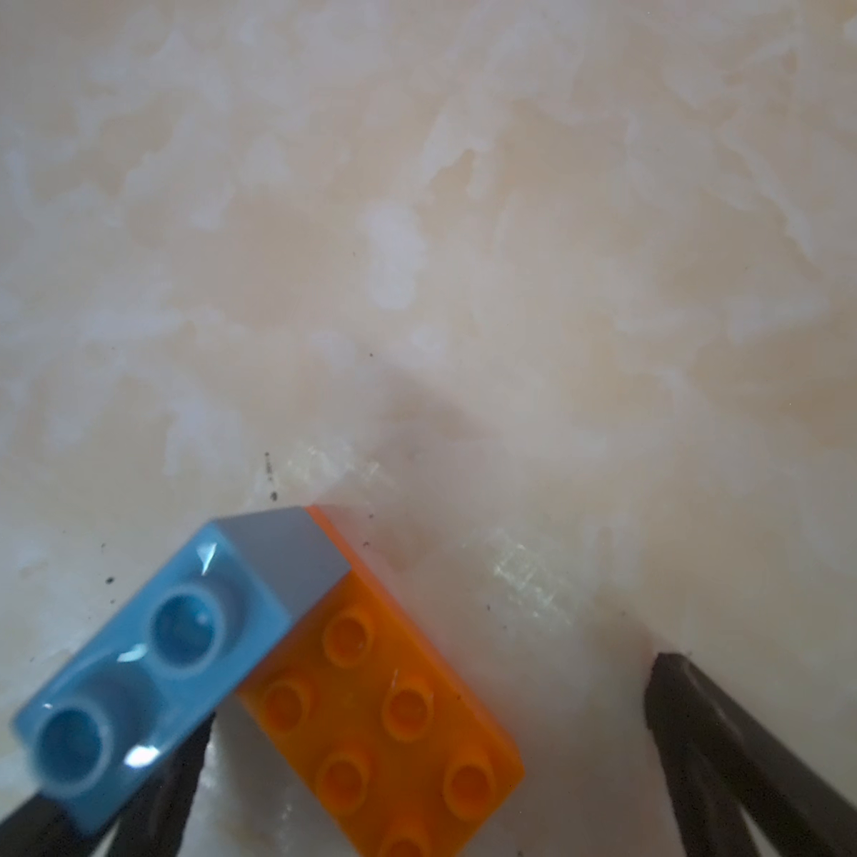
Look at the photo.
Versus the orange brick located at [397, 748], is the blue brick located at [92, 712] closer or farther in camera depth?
closer

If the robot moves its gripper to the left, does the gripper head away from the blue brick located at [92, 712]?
no

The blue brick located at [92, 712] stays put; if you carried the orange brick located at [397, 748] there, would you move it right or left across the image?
left

